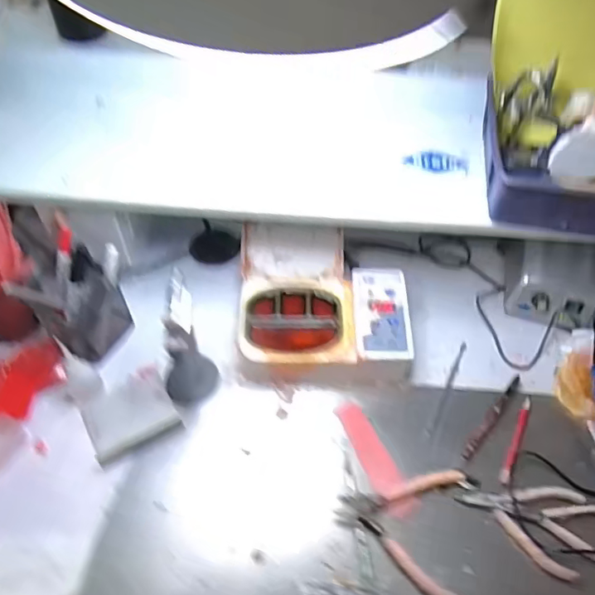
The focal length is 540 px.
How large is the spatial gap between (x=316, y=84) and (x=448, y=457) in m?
0.468

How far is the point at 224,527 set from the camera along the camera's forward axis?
0.531 m

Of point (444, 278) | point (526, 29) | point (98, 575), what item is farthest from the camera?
point (444, 278)

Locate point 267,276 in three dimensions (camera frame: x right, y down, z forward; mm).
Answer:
(-36, -25, 644)

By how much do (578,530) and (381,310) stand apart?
0.981 ft

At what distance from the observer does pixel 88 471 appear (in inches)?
21.63

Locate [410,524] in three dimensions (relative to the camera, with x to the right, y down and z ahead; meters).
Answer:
(0.122, 0.246, 0.582)

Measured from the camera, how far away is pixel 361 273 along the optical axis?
625 millimetres

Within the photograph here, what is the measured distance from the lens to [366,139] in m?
0.703

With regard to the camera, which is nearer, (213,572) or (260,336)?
(213,572)

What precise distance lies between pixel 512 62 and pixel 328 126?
22.7cm

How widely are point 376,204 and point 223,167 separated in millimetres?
209

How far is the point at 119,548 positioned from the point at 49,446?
0.132 m

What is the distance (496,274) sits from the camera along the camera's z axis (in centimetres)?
72.3

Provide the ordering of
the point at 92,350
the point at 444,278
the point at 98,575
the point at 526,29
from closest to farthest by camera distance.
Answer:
the point at 98,575 < the point at 526,29 < the point at 92,350 < the point at 444,278

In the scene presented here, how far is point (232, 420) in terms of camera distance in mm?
586

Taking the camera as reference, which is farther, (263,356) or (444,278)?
(444,278)

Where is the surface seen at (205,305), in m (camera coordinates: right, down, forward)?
(-0.118, 0.010, 0.686)

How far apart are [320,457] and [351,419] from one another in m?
0.055

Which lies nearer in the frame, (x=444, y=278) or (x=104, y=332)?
(x=104, y=332)

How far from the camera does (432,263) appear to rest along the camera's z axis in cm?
72.5

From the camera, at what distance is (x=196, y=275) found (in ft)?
2.306

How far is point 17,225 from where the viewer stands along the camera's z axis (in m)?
0.652
